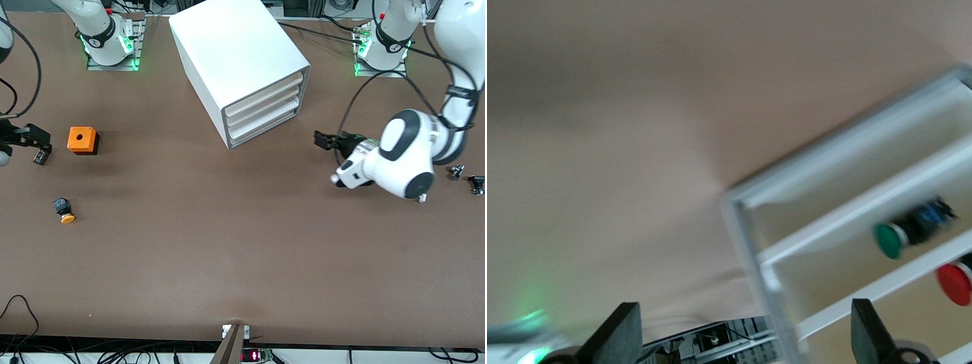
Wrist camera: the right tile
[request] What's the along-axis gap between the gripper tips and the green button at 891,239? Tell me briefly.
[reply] Around 0.176 m to go.
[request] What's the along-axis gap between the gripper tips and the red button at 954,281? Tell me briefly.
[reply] Around 0.126 m to go.
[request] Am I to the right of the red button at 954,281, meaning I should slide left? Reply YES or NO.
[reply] NO.
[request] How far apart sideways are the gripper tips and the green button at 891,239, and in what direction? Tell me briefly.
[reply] 0.125 m to the right or so.
